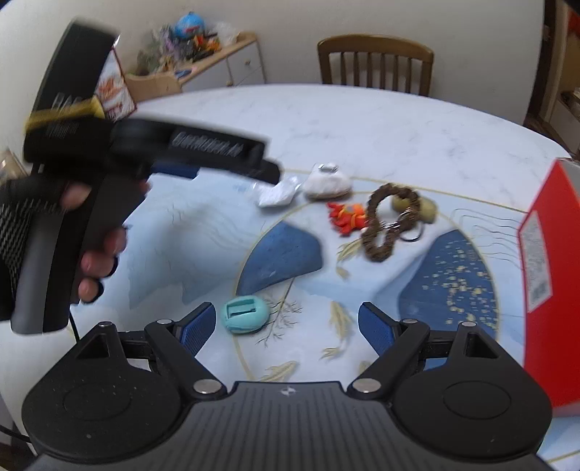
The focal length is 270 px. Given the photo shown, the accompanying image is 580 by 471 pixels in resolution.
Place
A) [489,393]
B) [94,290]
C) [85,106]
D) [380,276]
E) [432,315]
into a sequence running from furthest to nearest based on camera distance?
[380,276] → [432,315] → [94,290] → [85,106] → [489,393]

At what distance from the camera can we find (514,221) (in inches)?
9.50

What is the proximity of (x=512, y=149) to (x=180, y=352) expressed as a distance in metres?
0.524

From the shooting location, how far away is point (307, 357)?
199mm

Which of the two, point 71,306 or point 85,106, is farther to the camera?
point 71,306

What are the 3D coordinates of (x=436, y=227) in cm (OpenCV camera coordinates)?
(15.7, -1.5, 25.5)

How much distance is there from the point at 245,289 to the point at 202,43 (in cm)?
107.8

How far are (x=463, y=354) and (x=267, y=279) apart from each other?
7.76 inches

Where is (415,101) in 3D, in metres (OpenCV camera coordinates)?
(0.248, -0.273, 0.434)

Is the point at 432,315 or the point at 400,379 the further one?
the point at 432,315

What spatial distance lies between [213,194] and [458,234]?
0.293 m

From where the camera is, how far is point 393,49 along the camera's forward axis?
77.9 cm

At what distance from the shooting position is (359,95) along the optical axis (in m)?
0.467

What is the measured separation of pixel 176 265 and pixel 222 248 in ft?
0.177

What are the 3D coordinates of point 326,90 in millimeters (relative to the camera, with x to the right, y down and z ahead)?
(81, -312, 493)

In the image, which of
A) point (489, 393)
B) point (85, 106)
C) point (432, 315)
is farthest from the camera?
point (432, 315)

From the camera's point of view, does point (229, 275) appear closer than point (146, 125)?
No

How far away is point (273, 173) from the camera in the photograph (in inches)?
8.07

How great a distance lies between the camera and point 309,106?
1.495 ft

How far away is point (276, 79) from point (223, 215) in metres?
1.124

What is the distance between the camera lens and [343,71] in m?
0.926

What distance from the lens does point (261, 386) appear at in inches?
2.24

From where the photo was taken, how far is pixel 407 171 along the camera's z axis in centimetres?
31.3
